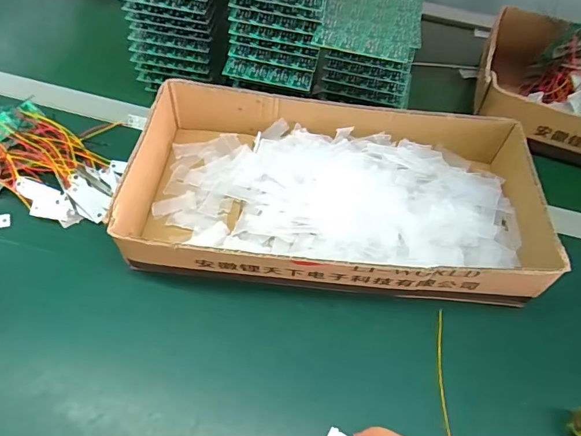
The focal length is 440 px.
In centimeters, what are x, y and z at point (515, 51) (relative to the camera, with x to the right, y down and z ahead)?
(34.5, -25.4, 67.6)

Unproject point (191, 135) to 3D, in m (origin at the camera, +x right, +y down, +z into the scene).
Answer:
(-0.125, -0.105, 0.568)

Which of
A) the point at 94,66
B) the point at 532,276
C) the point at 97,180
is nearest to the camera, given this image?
the point at 532,276

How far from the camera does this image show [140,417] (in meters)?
0.378

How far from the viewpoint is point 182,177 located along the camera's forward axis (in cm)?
51.2

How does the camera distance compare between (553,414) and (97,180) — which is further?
(97,180)

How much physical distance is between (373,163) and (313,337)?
20.9 centimetres

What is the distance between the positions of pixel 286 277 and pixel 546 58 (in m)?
0.518

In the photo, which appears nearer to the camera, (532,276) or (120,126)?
(532,276)

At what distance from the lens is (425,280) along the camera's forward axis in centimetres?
40.9

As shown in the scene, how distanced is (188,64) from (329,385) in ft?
1.419

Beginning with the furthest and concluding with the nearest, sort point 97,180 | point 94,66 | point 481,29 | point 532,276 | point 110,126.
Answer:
point 94,66 → point 481,29 → point 110,126 → point 97,180 → point 532,276

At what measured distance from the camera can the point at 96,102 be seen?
31.63 inches

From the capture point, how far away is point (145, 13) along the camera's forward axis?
1.780 feet

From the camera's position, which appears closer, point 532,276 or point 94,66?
point 532,276

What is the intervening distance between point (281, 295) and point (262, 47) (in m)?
0.287

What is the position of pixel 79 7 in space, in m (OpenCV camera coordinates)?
(-0.471, -0.470, 1.010)

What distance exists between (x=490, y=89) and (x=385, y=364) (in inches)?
14.67

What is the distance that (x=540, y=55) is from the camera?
0.658m

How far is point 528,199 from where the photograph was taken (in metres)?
0.462

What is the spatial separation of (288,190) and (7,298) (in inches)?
12.02

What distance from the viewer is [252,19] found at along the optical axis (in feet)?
1.633

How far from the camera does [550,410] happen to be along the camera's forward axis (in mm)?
431
